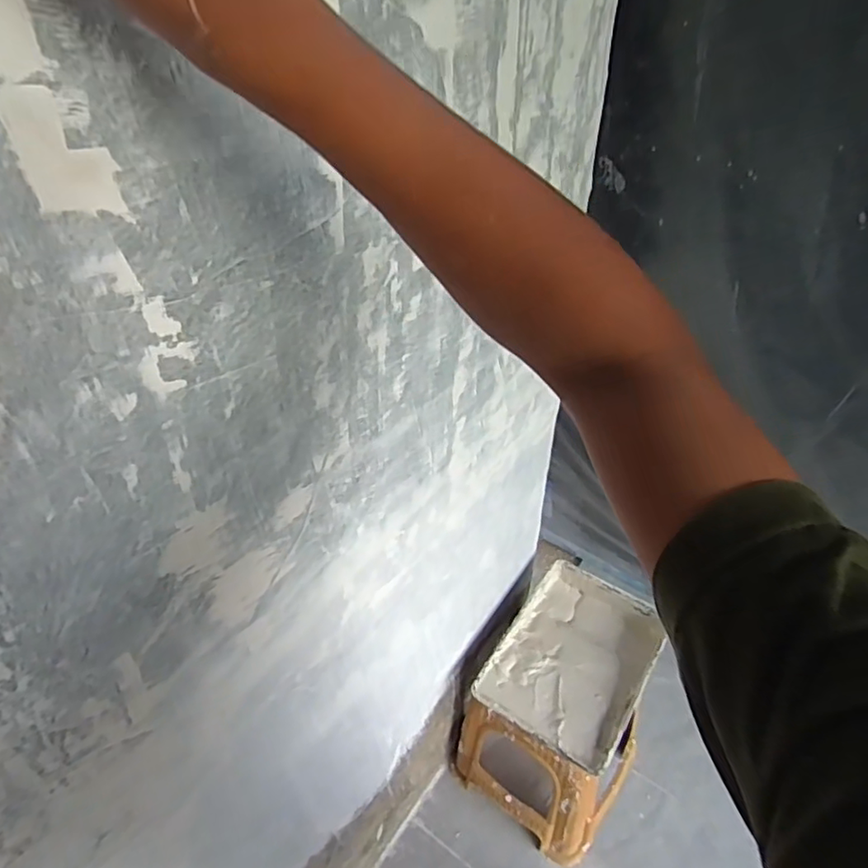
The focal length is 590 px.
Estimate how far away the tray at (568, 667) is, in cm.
119.3
